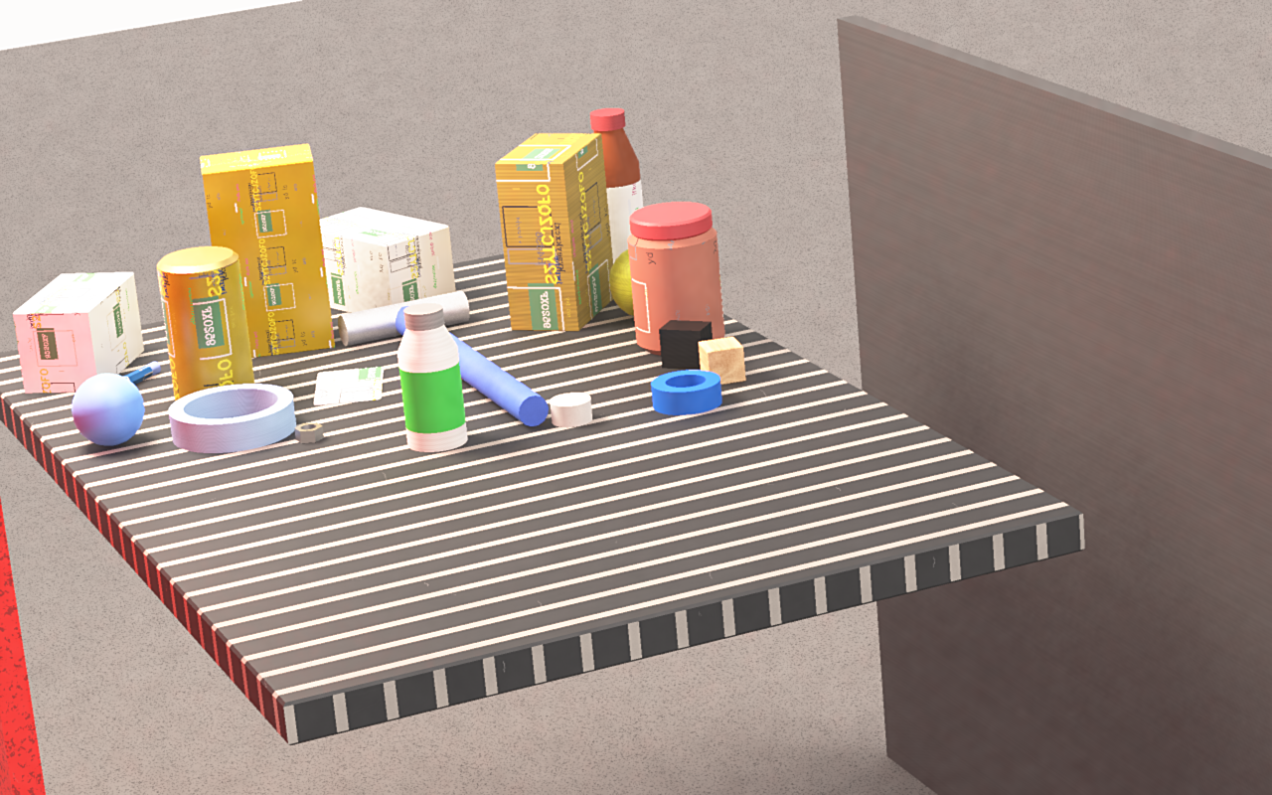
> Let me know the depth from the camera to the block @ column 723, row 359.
approx. 2.7 m
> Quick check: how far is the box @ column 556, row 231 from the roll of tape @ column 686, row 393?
approx. 0.3 m
